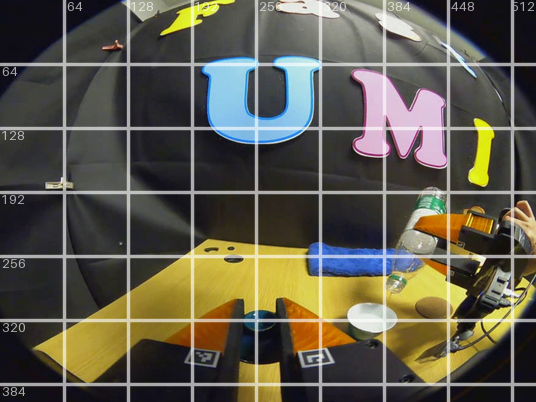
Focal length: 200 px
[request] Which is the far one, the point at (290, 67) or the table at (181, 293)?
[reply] the point at (290, 67)
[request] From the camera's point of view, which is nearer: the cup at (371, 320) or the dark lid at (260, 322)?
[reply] the dark lid
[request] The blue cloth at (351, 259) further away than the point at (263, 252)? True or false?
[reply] false
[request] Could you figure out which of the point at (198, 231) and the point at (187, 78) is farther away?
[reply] the point at (198, 231)
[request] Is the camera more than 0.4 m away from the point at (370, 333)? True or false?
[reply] false
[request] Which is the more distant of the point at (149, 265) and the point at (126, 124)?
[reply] the point at (149, 265)
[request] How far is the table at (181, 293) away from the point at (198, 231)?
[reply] 0.338 m
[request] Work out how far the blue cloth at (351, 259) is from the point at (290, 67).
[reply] 0.626 m
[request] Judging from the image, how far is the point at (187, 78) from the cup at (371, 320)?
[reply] 0.744 m
